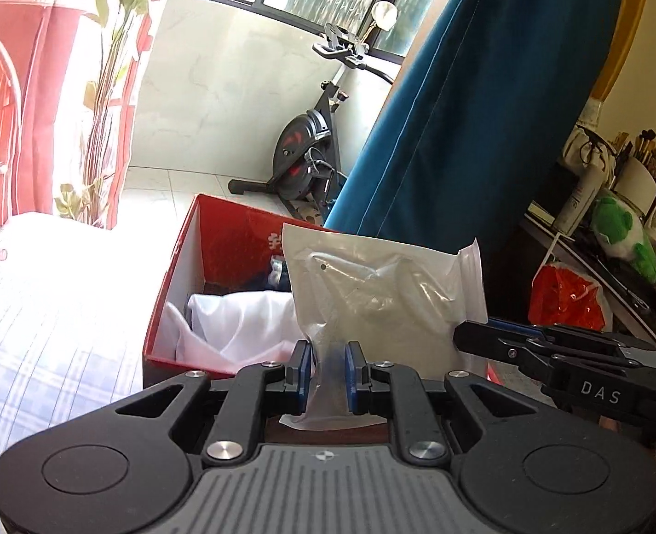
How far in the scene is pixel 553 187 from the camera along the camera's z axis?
0.58 metres

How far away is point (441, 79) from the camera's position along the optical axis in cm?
40.2

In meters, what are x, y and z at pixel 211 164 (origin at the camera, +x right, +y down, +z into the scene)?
(-0.696, -0.610, 1.910)

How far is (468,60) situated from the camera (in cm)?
38.4

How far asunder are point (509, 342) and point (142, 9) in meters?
0.85

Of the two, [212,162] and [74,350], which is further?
[212,162]

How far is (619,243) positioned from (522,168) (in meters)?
0.27

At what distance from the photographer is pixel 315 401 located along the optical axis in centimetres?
15.1

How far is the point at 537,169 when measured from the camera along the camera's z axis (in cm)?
45.9

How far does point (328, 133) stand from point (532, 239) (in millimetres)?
1164

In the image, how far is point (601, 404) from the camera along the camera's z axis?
4.33 inches

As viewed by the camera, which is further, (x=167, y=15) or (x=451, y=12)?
(x=167, y=15)

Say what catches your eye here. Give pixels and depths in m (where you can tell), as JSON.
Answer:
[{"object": "clear plastic pouch", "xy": [377, 288]}, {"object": "checked bench", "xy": [46, 324], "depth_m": 0.267}, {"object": "red box", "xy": [179, 288], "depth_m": 0.268}]

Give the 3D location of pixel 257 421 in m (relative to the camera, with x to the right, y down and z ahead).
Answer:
(-0.016, 0.034, 0.070)

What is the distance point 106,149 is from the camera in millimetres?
654

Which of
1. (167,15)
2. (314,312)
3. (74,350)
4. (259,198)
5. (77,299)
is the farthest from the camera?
(259,198)

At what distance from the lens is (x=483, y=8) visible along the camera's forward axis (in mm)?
338

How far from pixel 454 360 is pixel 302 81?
2016mm
